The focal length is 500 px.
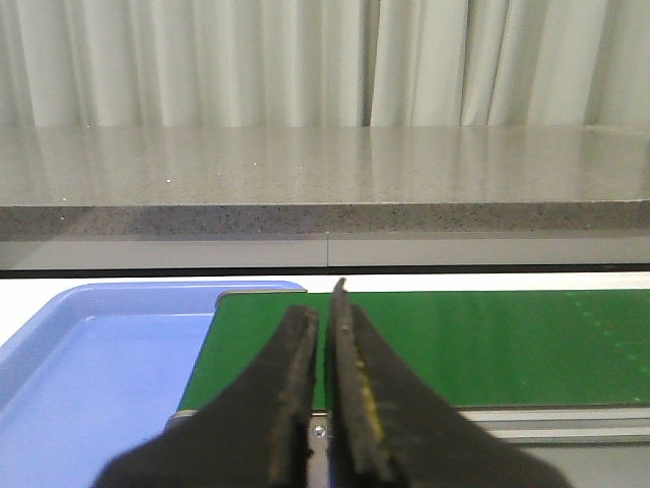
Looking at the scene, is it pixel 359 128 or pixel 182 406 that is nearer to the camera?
pixel 182 406

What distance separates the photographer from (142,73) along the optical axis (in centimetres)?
105.5

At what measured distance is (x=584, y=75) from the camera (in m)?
1.09

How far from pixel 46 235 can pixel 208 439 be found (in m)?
0.64

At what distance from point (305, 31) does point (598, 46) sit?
24.68 inches

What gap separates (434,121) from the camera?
3.595ft

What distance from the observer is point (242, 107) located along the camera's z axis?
3.550 ft

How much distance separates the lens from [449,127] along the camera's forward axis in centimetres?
110.5

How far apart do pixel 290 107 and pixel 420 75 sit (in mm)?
284

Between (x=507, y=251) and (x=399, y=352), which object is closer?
(x=399, y=352)

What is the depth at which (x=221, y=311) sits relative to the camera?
1.341ft

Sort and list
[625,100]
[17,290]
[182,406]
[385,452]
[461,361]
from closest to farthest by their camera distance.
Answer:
[385,452]
[182,406]
[461,361]
[17,290]
[625,100]

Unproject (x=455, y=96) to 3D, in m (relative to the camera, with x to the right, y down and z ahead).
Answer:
(0.277, -0.268, 1.068)

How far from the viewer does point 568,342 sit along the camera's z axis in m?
0.36

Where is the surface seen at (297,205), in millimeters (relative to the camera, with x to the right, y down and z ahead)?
(-35, -19, 597)

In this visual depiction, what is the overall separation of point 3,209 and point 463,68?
34.14 inches

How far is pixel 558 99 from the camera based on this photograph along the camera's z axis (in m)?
1.11
